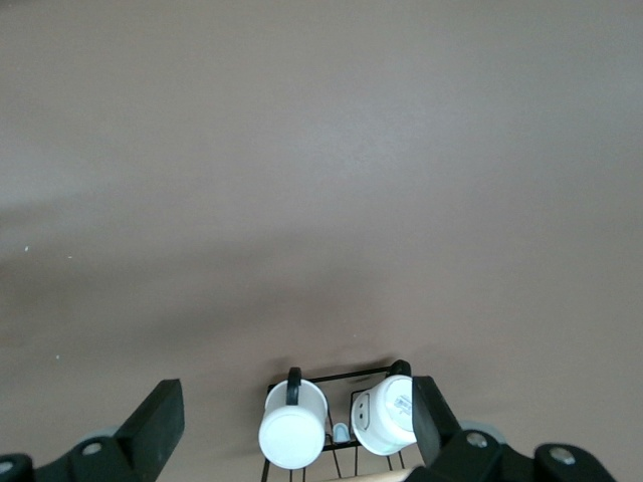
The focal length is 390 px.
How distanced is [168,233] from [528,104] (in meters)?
0.598

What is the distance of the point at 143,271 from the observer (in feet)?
2.054

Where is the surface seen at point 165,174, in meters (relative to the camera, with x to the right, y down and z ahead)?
(-0.247, -0.107, 0.603)

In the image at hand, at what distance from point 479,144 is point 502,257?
0.611 feet

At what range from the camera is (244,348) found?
25.50 inches

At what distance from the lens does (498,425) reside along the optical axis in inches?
26.53

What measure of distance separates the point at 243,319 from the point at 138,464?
0.535m

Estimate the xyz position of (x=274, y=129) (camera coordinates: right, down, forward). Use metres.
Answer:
(-0.076, -0.174, 0.595)

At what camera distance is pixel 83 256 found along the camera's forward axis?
0.621 m

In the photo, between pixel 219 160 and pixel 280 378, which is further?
pixel 280 378

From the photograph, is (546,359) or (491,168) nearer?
(491,168)

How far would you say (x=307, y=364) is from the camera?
2.143 ft

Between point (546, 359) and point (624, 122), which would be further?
point (546, 359)

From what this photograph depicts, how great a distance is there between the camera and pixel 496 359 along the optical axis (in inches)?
25.82

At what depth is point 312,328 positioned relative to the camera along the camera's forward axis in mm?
644

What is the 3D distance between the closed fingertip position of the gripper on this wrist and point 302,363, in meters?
0.510

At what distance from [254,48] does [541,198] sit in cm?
50.2

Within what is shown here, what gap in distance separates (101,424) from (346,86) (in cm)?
69.3

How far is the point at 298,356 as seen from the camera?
0.651m

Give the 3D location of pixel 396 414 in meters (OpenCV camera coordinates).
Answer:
(0.096, 0.228, 0.513)

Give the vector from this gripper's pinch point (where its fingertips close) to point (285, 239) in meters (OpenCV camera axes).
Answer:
(-0.050, -0.065, 0.458)

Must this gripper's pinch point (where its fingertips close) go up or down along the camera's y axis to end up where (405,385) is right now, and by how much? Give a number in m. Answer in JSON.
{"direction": "down", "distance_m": 0.135}

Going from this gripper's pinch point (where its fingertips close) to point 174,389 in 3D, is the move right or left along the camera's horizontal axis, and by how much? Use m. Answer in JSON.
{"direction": "left", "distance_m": 0.044}

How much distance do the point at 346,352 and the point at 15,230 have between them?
0.567 meters

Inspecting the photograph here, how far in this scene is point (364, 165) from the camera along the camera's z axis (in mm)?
605
